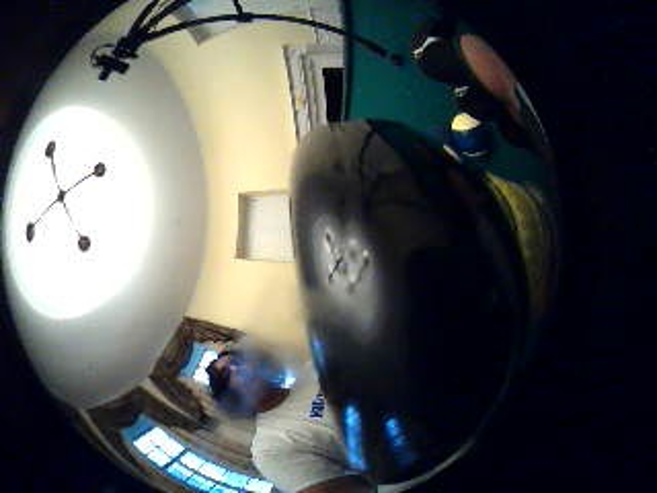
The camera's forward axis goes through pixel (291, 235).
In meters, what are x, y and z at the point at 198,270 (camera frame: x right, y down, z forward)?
(-2.101, 0.774, 3.216)

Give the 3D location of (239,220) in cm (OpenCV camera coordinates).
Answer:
(-119.8, -34.6, 353.7)

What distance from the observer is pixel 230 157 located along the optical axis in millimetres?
3018

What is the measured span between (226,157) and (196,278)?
2.734 m

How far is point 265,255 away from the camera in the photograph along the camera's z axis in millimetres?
3493

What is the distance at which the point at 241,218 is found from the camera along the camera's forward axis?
3.604 meters

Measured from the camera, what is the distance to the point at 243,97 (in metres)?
2.144

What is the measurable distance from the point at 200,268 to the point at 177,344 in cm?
170.3

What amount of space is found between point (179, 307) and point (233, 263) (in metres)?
1.472

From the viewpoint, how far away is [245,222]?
3.754 metres

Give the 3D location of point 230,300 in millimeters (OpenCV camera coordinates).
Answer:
(-1187, 1281, 2868)

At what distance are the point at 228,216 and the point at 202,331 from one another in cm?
247.7

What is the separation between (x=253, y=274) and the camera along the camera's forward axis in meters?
3.156

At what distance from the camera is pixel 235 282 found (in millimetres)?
3085

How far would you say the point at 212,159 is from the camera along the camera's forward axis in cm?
305.1

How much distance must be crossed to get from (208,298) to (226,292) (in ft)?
1.466

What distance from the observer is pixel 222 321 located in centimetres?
262.5

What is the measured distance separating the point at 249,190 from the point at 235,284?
2.150 m
